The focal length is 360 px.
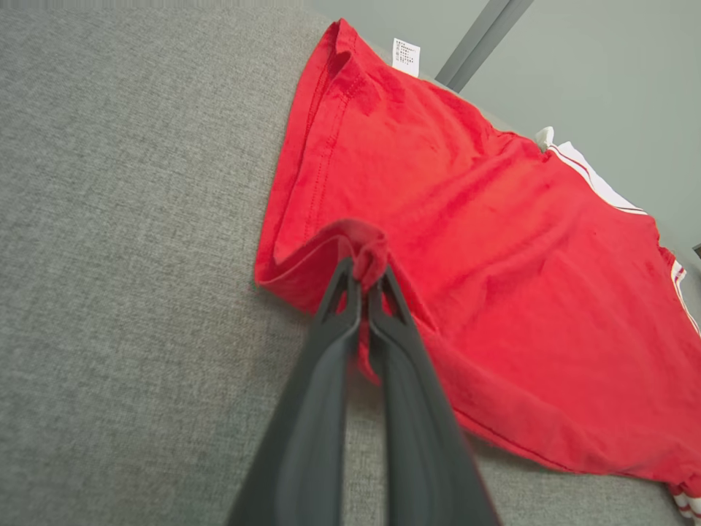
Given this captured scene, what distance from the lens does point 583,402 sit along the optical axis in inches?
7.37

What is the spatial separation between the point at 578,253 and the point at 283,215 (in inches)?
9.10

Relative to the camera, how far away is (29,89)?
0.449 feet

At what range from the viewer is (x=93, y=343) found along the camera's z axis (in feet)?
0.342

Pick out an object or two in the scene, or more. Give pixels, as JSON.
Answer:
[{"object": "red cloth", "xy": [366, 253]}]

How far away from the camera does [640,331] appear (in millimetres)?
248

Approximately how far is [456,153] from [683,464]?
0.766ft

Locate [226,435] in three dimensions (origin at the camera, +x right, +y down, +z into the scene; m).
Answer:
(-0.039, 0.054, 0.109)

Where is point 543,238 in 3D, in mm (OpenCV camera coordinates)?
(135, -18, 246)

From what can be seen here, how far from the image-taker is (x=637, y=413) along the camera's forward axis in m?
0.201

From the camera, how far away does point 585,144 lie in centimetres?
78.1

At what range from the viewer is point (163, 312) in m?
0.118

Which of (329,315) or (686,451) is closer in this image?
(329,315)

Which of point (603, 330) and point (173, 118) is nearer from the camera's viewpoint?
point (173, 118)

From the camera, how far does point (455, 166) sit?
24.8cm

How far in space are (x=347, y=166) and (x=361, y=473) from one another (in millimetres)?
148

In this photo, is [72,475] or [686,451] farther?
[686,451]

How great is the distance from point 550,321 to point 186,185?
0.207 m
